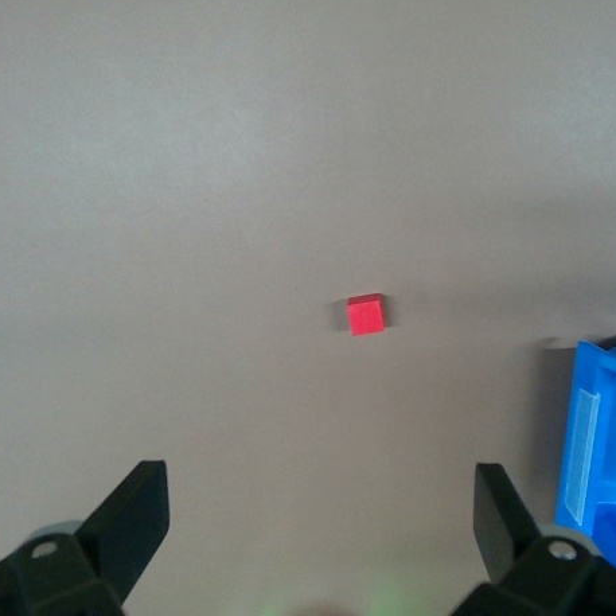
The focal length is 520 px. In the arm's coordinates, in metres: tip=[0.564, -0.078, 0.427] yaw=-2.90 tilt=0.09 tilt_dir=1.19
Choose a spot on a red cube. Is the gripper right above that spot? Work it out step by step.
Red cube: pixel (365, 307)
Going straight down, the gripper lands at: (367, 291)
Gap right in the picture ≈ -0.001 m
Gap up in the picture ≈ -0.014 m
Picture right, in the arm's axes = (cos(yaw), sin(yaw)) = (cos(-2.90), sin(-2.90)) = (-0.971, -0.239)
Picture up, in the arm's axes = (-sin(yaw), cos(yaw)) = (0.239, -0.971)
Move = gap right × picture right + gap up × picture up = -0.001 × (-0.971, -0.239) + (-0.014) × (0.239, -0.971) = (-0.002, 0.014) m
Target = tip + move = (0.564, -0.078) + (-0.002, 0.014) = (0.562, -0.064) m
Distance to move = √((-0.002)² + 0.014²) = 0.014 m
Lined up (within 0.02 m)? 0.014 < 0.02, so yes
